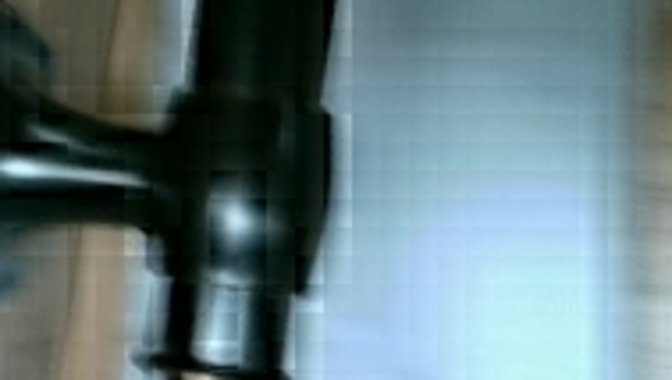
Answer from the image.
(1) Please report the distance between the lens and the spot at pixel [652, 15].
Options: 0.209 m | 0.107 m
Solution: 0.209 m
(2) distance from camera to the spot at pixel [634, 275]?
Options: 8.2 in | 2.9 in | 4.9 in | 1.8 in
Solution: 8.2 in
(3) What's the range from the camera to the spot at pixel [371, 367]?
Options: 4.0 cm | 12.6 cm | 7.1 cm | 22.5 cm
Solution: 22.5 cm
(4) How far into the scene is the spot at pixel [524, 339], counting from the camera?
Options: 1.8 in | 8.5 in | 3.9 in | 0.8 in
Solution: 8.5 in
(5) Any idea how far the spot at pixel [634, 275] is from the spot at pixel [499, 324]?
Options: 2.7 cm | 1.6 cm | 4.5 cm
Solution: 2.7 cm
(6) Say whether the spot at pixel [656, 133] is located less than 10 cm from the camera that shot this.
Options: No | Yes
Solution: No
